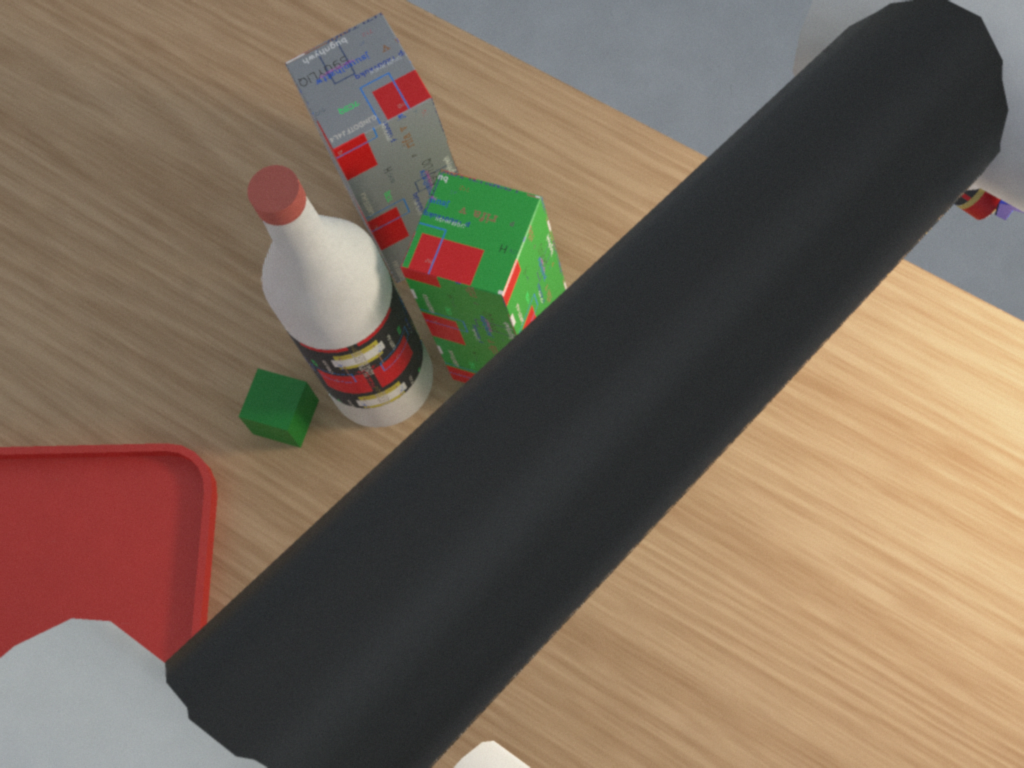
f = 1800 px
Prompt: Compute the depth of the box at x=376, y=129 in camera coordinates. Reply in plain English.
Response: Measured from the camera, the box at x=376, y=129 is 1.13 m away.

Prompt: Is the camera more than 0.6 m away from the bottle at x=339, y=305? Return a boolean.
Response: True

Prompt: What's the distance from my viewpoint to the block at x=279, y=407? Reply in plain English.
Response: The depth of the block at x=279, y=407 is 1.26 m.

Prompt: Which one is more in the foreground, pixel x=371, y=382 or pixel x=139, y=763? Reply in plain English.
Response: Of pixel x=371, y=382 and pixel x=139, y=763, the camera is closer to pixel x=139, y=763.

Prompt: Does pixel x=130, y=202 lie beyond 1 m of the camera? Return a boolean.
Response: True

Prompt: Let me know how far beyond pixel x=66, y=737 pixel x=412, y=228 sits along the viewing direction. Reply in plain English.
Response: The extra depth of pixel x=412, y=228 over pixel x=66, y=737 is 0.80 m.

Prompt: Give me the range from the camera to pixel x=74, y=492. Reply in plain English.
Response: In this image, the depth of pixel x=74, y=492 is roughly 1.30 m.

